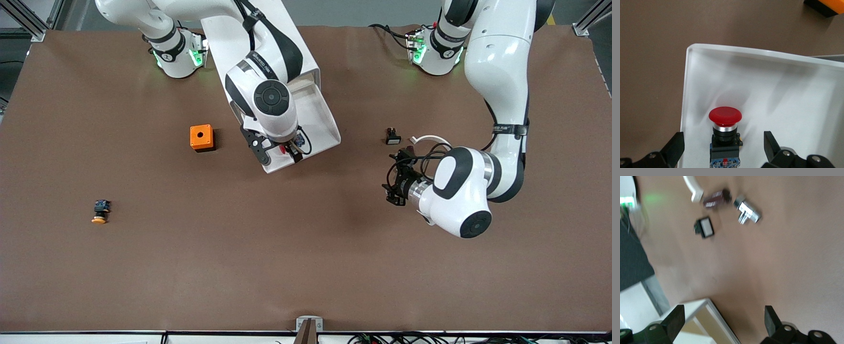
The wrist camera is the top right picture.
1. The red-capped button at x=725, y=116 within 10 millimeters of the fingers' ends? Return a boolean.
false
